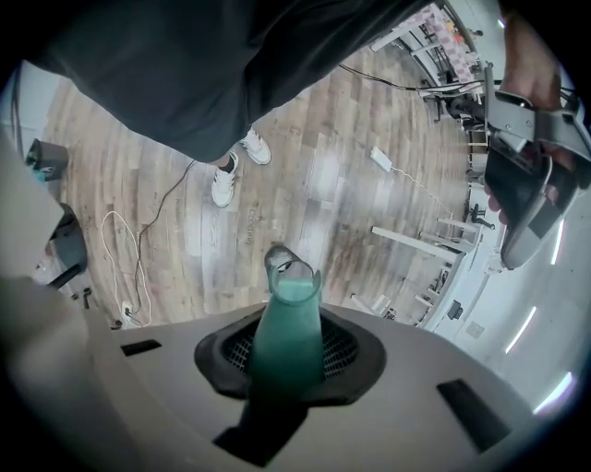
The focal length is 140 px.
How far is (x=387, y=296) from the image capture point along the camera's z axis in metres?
1.635

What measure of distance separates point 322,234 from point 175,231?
3.000 feet

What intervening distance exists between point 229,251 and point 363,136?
121.8cm

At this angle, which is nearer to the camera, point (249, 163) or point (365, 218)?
point (249, 163)

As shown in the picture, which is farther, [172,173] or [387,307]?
[387,307]

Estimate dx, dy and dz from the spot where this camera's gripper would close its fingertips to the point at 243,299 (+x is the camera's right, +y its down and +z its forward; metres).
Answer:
(-0.343, 0.403, 0.784)

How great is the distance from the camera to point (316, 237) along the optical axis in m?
0.951

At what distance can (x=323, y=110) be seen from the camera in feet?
2.332

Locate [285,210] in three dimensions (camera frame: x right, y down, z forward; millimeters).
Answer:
(-47, -139, 826)

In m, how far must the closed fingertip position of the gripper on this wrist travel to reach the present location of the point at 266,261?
0.741

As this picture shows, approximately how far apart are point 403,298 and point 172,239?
120.71 inches

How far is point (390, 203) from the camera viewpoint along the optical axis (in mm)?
1131

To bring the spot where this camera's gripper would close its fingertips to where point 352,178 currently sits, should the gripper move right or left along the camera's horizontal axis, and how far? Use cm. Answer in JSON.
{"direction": "right", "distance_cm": 42.6}

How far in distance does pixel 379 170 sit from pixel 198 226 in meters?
1.348

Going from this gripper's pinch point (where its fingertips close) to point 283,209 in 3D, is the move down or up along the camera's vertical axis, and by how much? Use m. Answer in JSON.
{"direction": "up", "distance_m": 0.196}

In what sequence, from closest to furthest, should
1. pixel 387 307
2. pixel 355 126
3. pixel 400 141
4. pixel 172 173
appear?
pixel 172 173
pixel 355 126
pixel 400 141
pixel 387 307

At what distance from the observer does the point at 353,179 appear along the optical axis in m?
0.923

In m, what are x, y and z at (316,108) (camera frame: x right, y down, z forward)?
(0.141, -0.786, 0.693)

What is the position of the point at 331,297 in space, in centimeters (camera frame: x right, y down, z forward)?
(35.0, 58.2, 118.9)

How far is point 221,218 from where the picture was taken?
2.347ft

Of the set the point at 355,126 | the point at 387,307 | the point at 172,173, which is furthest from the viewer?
the point at 387,307

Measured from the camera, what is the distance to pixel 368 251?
119.3cm

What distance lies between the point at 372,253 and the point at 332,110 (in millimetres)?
1233

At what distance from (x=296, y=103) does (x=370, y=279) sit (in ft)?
5.411

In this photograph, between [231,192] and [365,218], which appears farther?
[365,218]

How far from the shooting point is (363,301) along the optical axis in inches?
46.56

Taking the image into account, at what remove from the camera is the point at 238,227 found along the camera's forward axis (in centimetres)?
76.0
